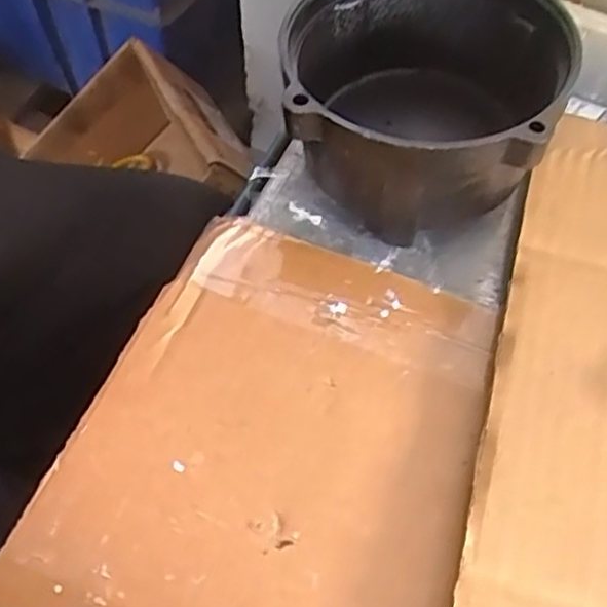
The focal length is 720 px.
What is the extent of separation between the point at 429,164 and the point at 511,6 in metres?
0.113

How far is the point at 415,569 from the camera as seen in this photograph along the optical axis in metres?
0.267

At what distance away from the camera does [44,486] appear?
0.281 m

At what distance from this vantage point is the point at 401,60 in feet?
1.301

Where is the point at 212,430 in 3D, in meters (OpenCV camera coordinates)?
(-0.037, 0.052, 0.293)

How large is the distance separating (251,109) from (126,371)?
1.975 feet

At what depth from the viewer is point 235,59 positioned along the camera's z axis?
80.5 cm

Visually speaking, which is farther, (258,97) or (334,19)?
(258,97)

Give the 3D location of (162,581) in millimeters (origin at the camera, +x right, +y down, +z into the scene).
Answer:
(-51, 102, 265)

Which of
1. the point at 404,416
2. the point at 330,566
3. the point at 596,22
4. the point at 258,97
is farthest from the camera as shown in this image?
the point at 258,97

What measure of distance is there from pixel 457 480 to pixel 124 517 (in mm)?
128

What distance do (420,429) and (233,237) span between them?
12.7 cm

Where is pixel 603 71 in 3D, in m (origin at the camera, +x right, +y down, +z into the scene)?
(0.157, -0.122, 0.377)

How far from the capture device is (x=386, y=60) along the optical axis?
15.62 inches

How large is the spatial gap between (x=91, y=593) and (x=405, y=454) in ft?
0.418

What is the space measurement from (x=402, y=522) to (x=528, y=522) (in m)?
0.047

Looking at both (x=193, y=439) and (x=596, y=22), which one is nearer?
(x=193, y=439)

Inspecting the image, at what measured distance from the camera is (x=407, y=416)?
29.8 centimetres

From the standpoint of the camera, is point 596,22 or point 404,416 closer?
point 404,416

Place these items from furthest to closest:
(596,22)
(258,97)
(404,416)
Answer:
(258,97)
(596,22)
(404,416)

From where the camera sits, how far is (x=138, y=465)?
0.940 ft

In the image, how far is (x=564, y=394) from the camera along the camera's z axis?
0.991 ft

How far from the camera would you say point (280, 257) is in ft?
1.133
